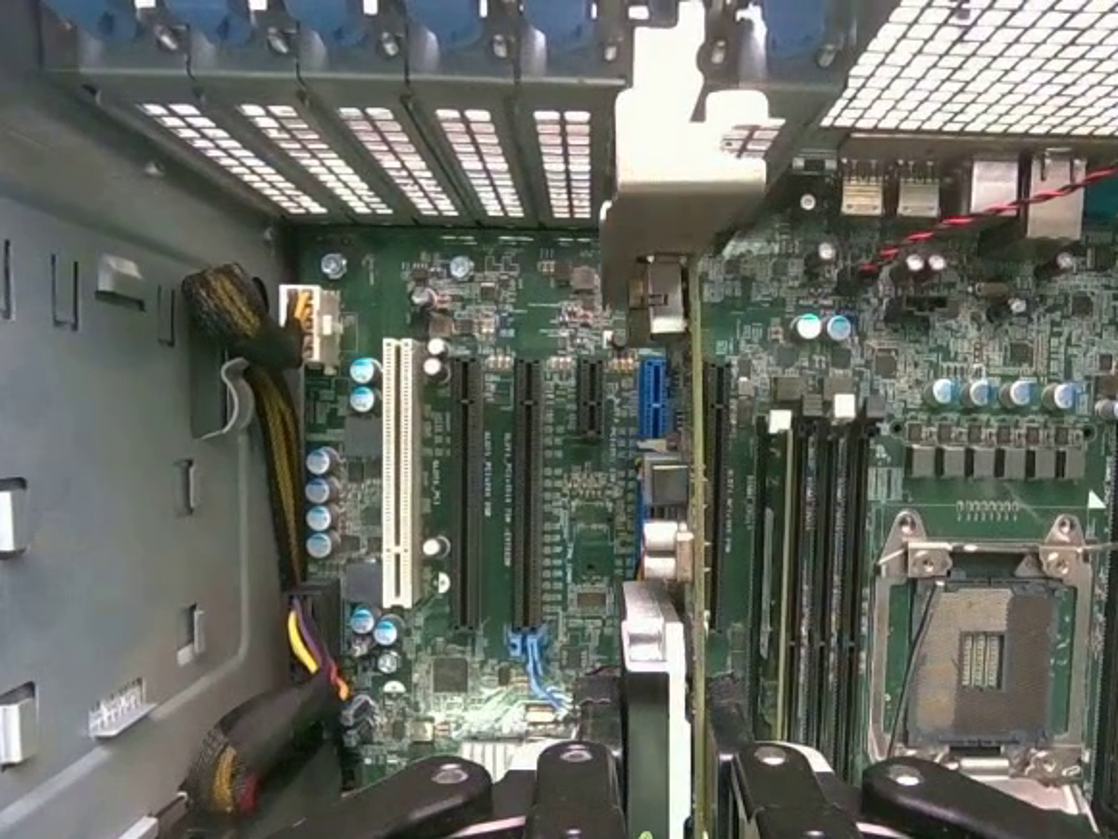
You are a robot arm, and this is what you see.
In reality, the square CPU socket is 2 inches wide.
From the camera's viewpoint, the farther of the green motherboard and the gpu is the green motherboard.
